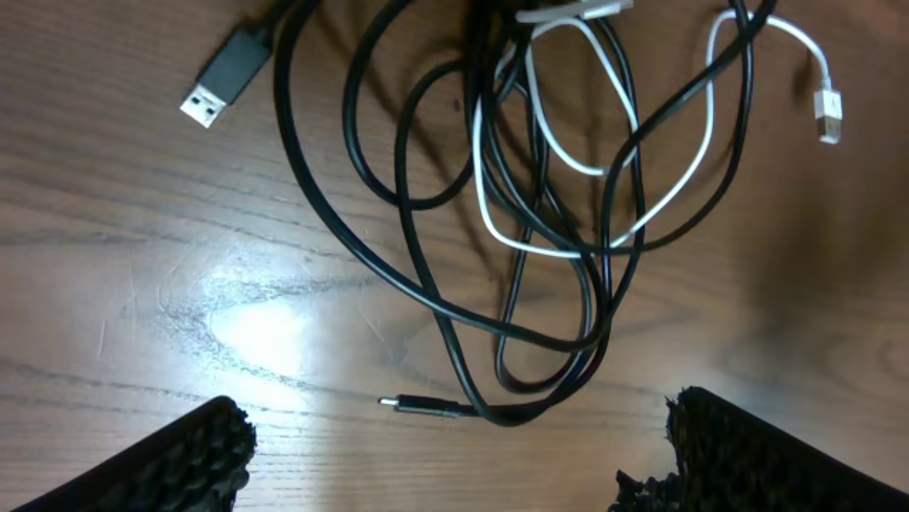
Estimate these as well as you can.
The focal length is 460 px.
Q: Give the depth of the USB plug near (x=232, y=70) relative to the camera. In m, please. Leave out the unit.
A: 0.174
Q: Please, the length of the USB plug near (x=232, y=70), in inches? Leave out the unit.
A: 1.6
